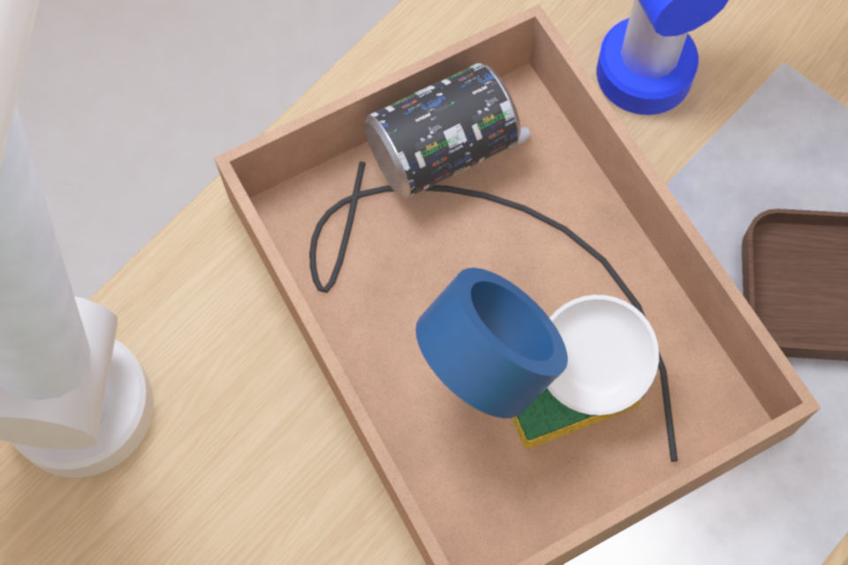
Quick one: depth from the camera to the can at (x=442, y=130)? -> Approximately 958 millimetres.
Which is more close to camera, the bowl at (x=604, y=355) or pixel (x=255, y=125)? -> The bowl at (x=604, y=355).
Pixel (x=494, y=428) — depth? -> Approximately 950 millimetres.
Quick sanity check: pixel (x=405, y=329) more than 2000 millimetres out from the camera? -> No.
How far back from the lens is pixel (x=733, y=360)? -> Approximately 964 millimetres.
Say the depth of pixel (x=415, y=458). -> Approximately 941 millimetres.
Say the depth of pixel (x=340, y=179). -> Approximately 1034 millimetres.
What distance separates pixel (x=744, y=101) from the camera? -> Approximately 1064 millimetres.
